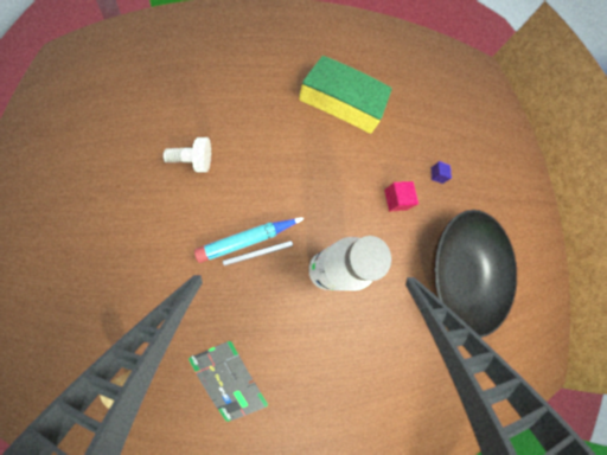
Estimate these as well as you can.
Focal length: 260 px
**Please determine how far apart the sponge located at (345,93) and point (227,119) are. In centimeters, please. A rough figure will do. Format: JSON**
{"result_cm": 16}

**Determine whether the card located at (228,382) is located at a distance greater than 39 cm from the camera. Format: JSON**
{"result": false}

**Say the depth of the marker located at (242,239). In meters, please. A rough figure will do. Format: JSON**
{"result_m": 0.25}

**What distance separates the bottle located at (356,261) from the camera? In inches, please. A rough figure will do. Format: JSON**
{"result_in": 6}

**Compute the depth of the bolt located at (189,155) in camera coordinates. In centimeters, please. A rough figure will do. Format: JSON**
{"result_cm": 26}

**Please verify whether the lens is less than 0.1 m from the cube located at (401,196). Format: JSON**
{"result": false}

